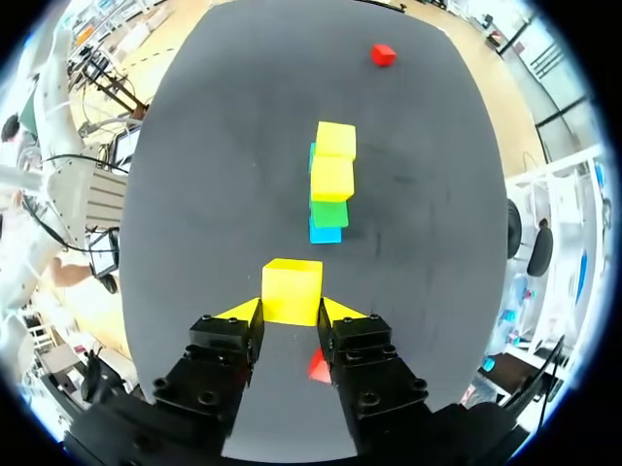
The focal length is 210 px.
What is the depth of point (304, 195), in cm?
23.9
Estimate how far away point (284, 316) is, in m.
0.10
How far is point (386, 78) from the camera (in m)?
0.25
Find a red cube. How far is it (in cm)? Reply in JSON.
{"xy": [383, 60], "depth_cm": 23.6}
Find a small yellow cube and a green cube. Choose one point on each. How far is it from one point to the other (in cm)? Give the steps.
Small yellow cube: at (331, 172), depth ≈ 14.9 cm
Green cube: at (328, 214), depth ≈ 17.7 cm
Difference across the image ≈ 3.0 cm
Depth difference = 17.7 − 14.9 = 2.8 cm
Distance = √(difference across the image² + depth difference²) = √(3.0² + 2.8²) = 4.1 cm
